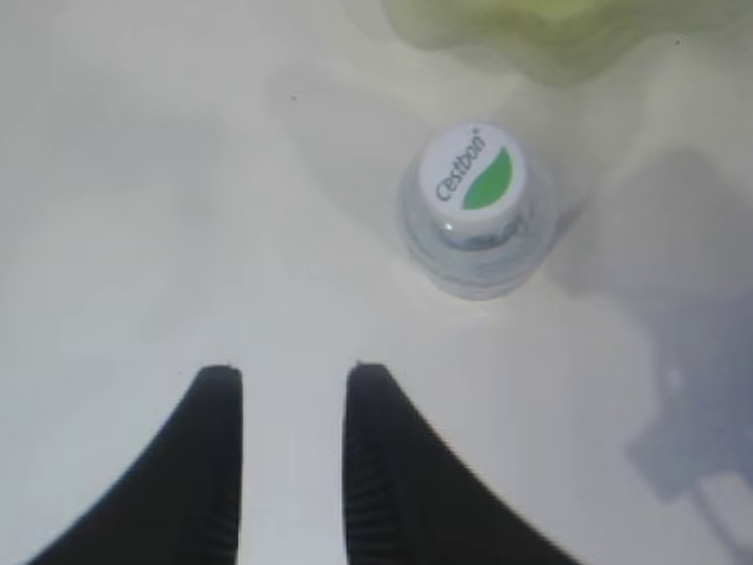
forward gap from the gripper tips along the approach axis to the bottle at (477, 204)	0.13 meters
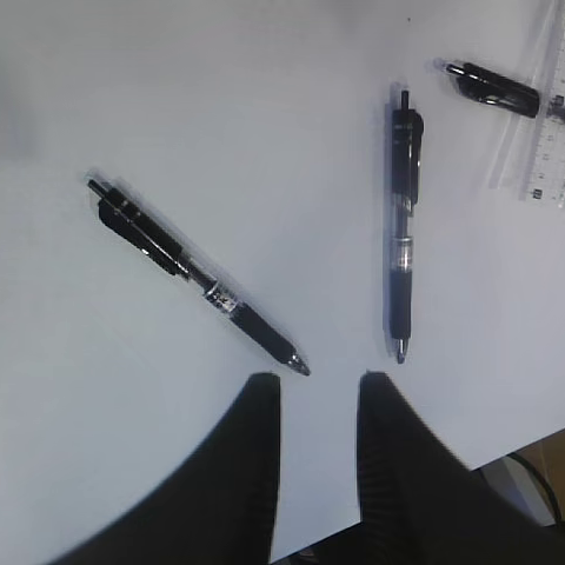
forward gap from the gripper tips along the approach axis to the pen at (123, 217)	0.16 meters
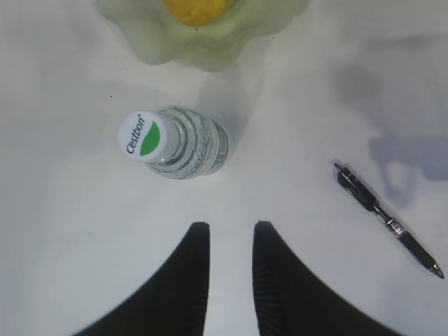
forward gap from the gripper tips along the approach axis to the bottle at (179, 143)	0.11 meters
